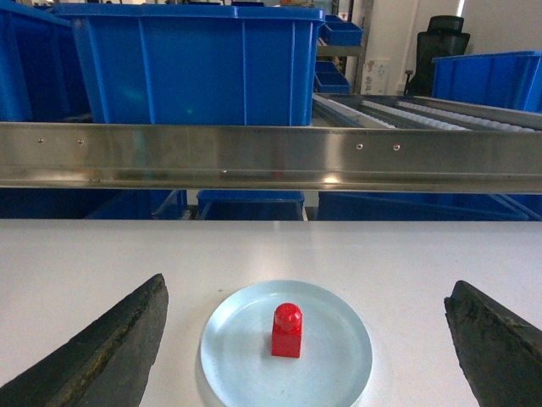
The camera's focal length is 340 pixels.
Prompt: By how much should the gripper move forward to bring its tips level with the blue plate?
Response: 0.174m

Prompt: Estimate the left/right move needed to align the gripper with the blue plate.
Response: Left: 0.055m

Prompt: Determine if the end effector, advanced 0.2m along its pointing direction, would still be short of the red block. Return a boolean.
Response: False

Prompt: Shift needed to aim at the red block, excluding any forward motion?
Response: Left: 0.001m, down: 0.207m

